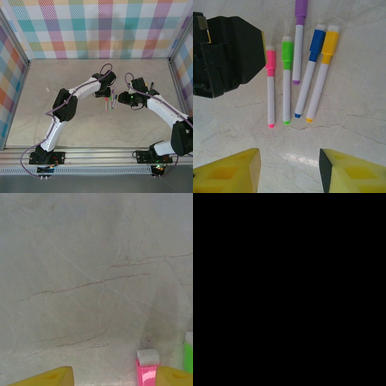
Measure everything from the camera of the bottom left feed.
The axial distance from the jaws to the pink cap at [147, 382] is 0.8 cm.
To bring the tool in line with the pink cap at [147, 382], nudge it right.
